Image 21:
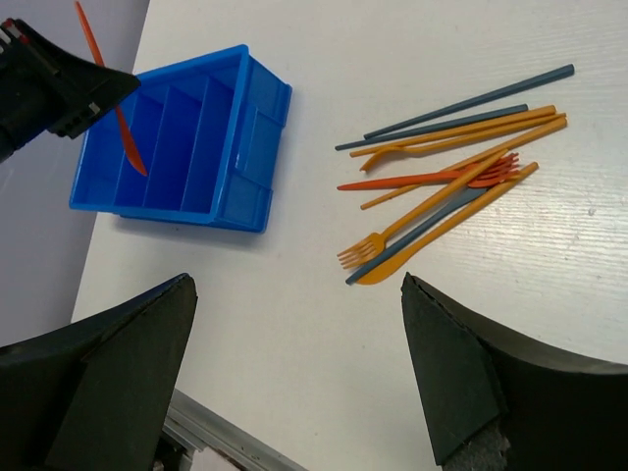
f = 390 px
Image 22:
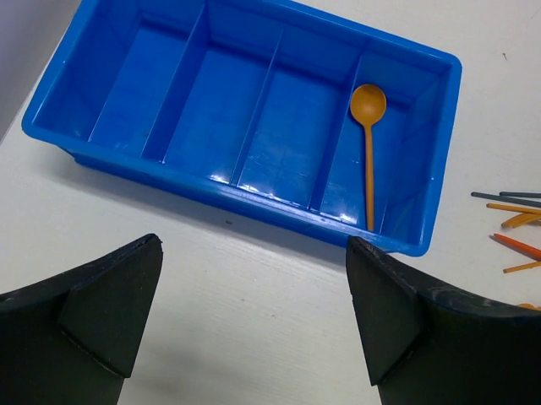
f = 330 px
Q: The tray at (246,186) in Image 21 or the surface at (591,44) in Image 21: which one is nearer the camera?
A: The surface at (591,44) in Image 21
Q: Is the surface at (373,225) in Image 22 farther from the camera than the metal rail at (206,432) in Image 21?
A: Nope
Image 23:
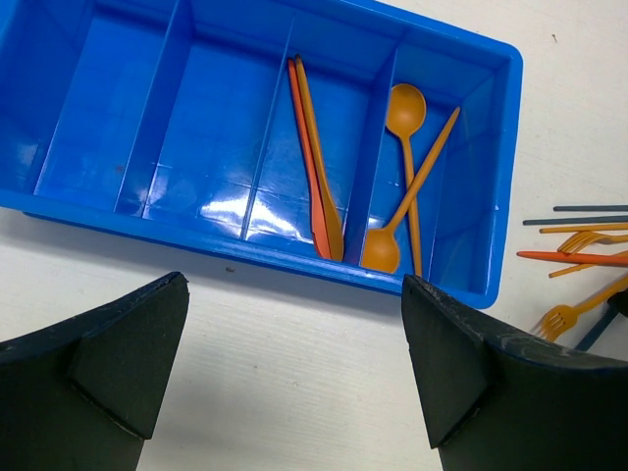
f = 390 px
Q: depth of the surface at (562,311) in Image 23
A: 352 mm
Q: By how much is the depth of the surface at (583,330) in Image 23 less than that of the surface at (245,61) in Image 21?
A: 54 mm
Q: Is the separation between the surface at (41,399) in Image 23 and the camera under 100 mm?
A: Yep
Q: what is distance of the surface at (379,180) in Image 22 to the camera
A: 362 mm
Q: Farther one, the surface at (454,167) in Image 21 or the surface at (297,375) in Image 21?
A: The surface at (297,375) in Image 21
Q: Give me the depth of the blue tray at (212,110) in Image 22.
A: 360 mm
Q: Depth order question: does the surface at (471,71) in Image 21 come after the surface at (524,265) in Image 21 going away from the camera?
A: Yep
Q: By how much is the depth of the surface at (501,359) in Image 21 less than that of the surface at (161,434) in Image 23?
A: 212 mm
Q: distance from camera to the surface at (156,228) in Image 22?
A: 334 mm
